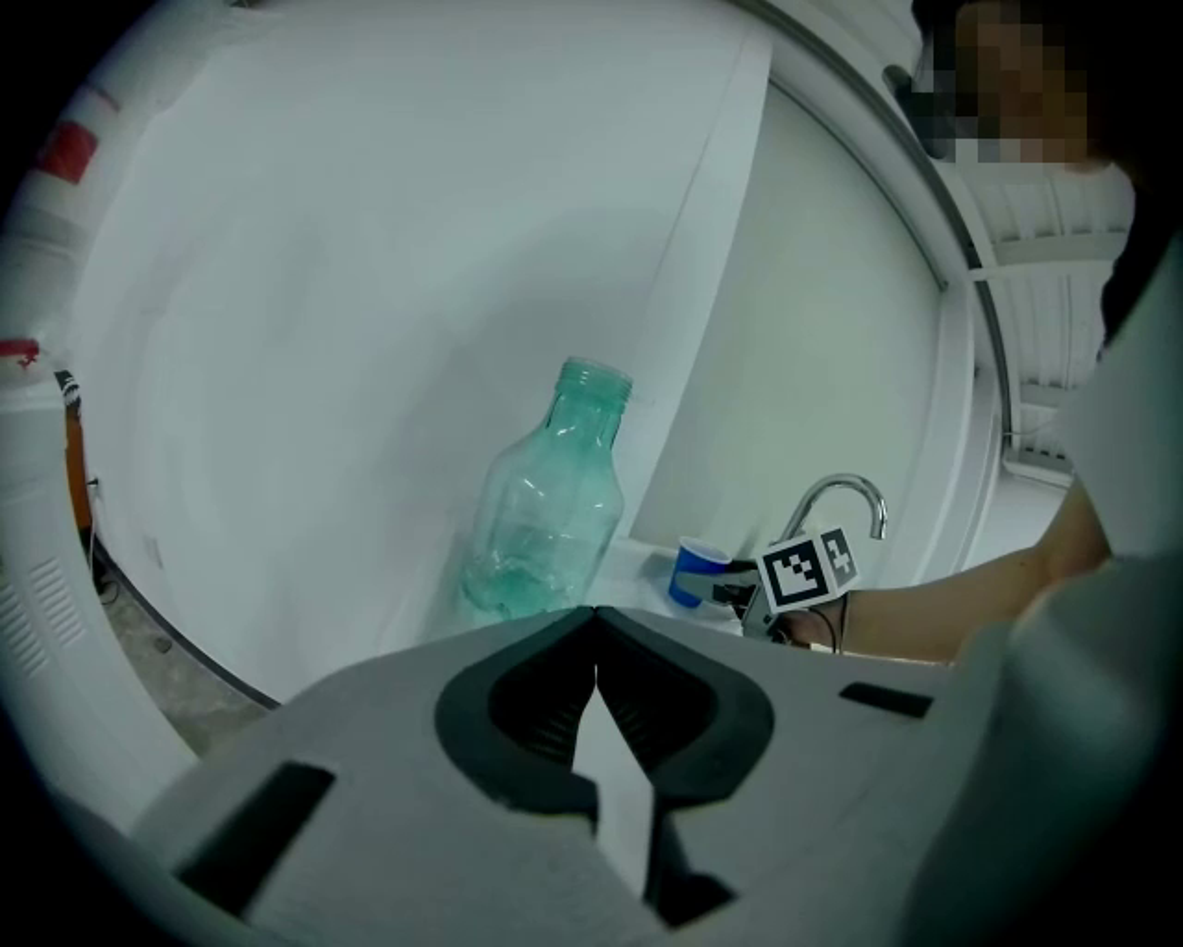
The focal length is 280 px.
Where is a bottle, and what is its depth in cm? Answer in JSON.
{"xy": [551, 502], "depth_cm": 20.9}
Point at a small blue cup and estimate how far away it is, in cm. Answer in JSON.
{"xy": [699, 557], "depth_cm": 33.4}
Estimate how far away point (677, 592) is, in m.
0.34
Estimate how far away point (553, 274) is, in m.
0.30
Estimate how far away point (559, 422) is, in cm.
21.9
